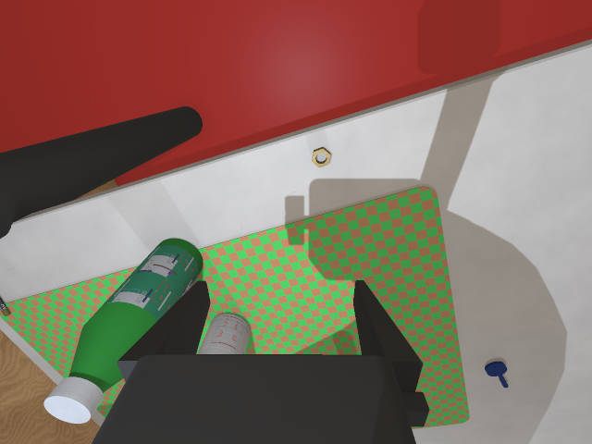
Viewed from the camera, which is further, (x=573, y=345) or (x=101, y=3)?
(x=101, y=3)

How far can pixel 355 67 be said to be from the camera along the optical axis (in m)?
0.791

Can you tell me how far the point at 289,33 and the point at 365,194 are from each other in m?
0.669

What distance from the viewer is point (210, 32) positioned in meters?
0.777

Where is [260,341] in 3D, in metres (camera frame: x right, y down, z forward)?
(-0.049, 0.164, 0.400)

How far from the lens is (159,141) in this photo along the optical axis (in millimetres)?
645

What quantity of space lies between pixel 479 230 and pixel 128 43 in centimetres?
96.0

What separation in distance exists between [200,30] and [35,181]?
24.46 inches

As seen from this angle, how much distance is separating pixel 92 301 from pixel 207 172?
25.3 cm

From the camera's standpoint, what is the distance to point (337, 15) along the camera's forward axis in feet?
2.433

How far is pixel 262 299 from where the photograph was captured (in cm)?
36.4

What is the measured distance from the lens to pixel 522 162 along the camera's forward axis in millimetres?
270

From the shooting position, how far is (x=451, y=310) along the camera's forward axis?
35.3 cm

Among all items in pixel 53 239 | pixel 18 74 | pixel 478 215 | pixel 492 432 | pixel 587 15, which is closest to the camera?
pixel 478 215

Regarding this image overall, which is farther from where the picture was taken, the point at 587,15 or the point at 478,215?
the point at 587,15

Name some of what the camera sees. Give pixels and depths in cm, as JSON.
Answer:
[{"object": "nut", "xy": [324, 162], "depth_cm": 27.5}, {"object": "key", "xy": [497, 371], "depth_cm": 39.3}, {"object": "bottle", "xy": [123, 327], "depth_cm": 22.2}]

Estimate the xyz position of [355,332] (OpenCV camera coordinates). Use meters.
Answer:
(0.078, 0.144, 0.380)

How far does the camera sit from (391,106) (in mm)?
257
